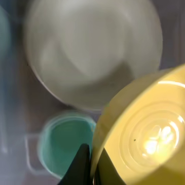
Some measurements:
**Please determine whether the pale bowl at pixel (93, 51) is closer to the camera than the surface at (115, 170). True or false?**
False.

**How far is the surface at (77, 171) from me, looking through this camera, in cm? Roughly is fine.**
Estimated at 6 centimeters.

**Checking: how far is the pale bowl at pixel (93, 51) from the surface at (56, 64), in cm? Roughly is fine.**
About 7 centimeters.

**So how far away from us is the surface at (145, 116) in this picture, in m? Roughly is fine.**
I'd estimate 0.13 meters.

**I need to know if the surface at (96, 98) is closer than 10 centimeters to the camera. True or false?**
False.

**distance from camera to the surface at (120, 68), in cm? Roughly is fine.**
Looks like 29 centimeters.

